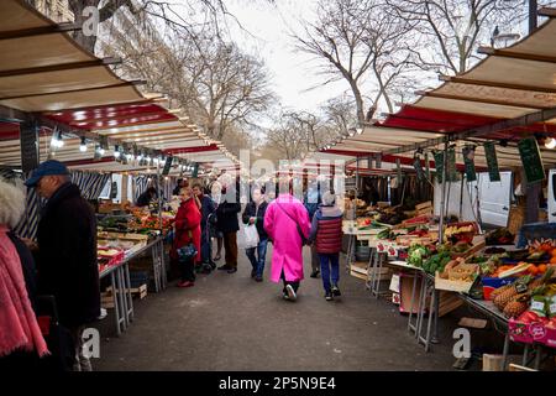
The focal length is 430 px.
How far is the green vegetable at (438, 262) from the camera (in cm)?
505.9
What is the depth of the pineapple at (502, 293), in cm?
384.8
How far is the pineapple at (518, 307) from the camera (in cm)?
344.5
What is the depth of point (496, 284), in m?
4.070
